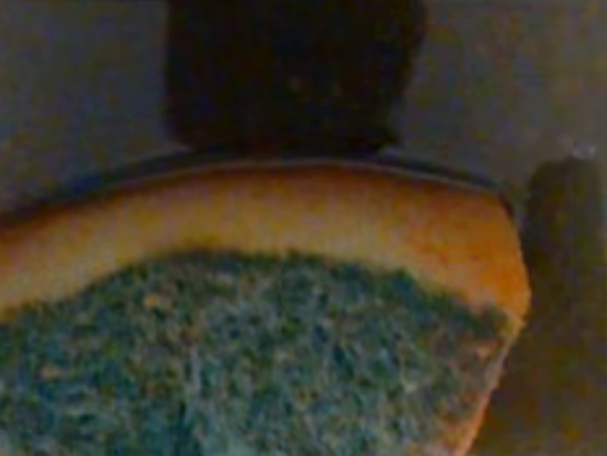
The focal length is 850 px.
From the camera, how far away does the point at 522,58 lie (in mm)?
96

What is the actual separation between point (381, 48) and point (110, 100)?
0.101ft

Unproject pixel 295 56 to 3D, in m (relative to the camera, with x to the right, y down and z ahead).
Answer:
(-0.001, -0.019, 0.094)

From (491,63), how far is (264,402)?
4.6 cm

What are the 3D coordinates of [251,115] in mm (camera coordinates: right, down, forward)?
(-6, -13, 95)

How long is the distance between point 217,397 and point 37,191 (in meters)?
0.035

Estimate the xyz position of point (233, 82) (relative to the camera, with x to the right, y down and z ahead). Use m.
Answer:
(-0.008, -0.016, 0.094)

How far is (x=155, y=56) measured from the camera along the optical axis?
0.093m

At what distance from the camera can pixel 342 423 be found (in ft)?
0.256

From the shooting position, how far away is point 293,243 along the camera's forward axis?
79 mm

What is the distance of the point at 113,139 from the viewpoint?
0.313 feet

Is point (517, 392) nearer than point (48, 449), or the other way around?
point (48, 449)

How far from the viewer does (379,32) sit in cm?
9.4

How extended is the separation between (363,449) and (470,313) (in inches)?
0.63

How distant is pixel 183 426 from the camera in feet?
0.257

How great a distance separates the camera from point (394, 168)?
0.096 metres

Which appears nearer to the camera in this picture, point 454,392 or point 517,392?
point 454,392

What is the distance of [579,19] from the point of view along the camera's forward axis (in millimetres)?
95
